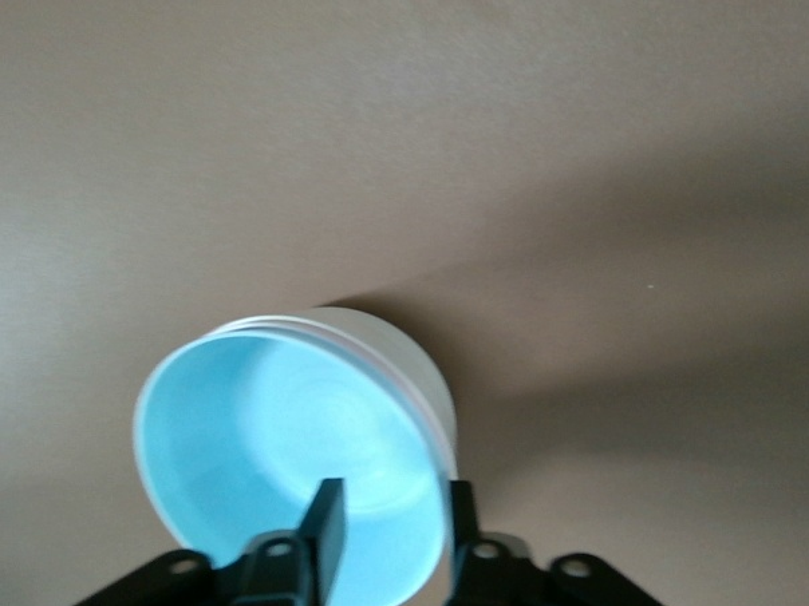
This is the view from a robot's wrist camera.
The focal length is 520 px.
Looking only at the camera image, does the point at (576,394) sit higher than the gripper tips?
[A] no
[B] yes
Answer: [B]
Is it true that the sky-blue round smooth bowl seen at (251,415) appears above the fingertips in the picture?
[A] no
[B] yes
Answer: [B]
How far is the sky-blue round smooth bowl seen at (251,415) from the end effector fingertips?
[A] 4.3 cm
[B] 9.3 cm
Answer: [B]
